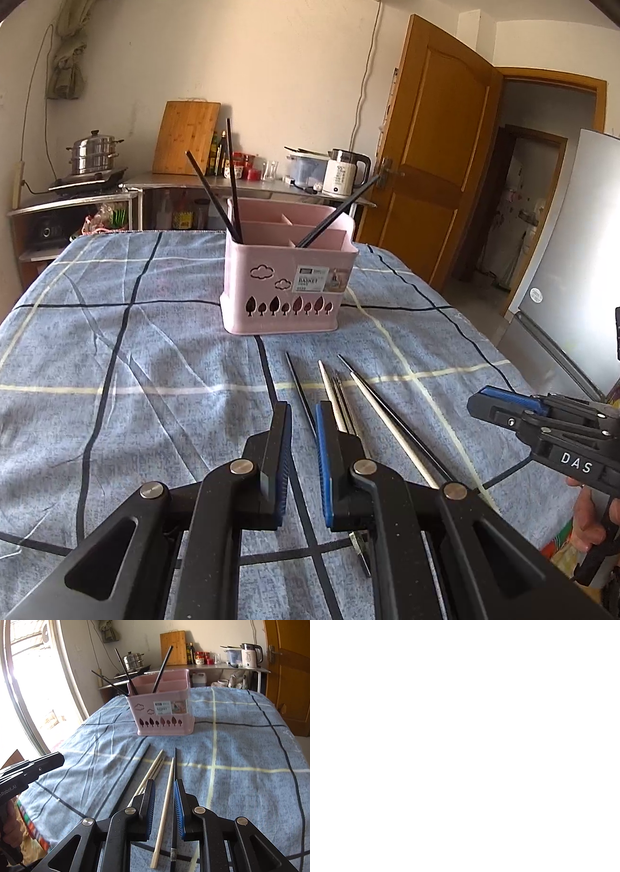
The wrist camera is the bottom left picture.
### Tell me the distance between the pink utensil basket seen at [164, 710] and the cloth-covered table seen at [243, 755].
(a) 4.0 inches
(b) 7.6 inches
(b) 7.6 inches

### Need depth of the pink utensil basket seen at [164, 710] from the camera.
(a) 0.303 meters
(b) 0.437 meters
(a) 0.303 meters

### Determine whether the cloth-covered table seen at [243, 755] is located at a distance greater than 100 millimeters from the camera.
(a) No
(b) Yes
(b) Yes

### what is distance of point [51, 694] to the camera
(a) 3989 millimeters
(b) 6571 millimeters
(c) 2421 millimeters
(c) 2421 millimeters

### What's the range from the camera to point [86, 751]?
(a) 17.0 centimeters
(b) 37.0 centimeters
(b) 37.0 centimeters

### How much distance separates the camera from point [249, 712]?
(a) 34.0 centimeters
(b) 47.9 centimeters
(a) 34.0 centimeters

